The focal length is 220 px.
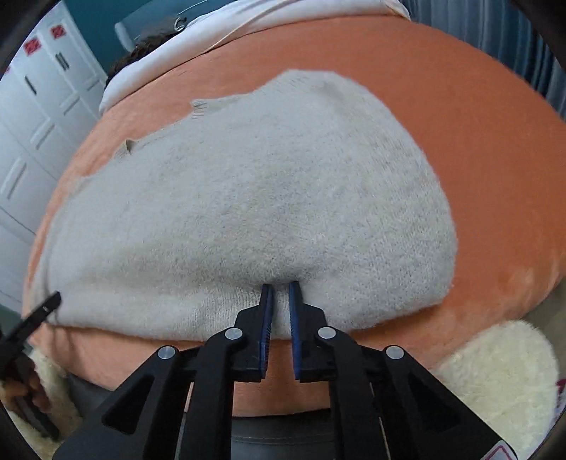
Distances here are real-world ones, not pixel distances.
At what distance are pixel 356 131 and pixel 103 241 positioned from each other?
0.23 m

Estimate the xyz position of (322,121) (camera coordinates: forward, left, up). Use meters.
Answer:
(0.139, -0.027, 0.083)

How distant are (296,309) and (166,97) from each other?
0.54 m

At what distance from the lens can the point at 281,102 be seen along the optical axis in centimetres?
17.0

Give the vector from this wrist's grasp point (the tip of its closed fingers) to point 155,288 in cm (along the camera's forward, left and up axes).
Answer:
(0.0, 9.0, 0.2)

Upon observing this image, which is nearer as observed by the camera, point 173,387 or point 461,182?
point 173,387

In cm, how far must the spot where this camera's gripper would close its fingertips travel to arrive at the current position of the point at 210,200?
7.8

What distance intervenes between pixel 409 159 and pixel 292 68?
292 mm

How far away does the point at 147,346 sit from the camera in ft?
0.42

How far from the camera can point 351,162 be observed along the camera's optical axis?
118 mm

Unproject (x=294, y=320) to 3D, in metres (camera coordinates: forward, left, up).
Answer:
(0.086, -0.004, -0.034)

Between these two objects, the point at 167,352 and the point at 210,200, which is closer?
the point at 167,352

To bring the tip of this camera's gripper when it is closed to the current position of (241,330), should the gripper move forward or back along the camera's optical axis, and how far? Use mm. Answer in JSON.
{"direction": "back", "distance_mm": 48}

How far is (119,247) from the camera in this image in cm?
14.1

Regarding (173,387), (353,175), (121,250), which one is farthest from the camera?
(121,250)

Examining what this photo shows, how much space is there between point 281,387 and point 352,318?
0.191ft

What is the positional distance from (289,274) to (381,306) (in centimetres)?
4.8

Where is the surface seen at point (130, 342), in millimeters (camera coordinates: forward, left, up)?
(131, 126, -85)

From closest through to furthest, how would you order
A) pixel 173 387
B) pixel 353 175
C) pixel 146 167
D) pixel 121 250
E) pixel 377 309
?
1. pixel 173 387
2. pixel 377 309
3. pixel 353 175
4. pixel 121 250
5. pixel 146 167

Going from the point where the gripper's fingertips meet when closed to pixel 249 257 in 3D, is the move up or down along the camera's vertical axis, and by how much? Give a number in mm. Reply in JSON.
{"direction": "up", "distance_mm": 26}

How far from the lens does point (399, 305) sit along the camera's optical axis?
9.1 cm

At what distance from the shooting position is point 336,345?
6.8 cm

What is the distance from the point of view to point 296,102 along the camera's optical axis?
0.16 metres

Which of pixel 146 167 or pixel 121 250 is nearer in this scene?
pixel 121 250

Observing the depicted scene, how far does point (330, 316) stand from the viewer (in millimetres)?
97

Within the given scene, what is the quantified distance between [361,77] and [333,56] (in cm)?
12.6

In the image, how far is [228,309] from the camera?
11.4 centimetres
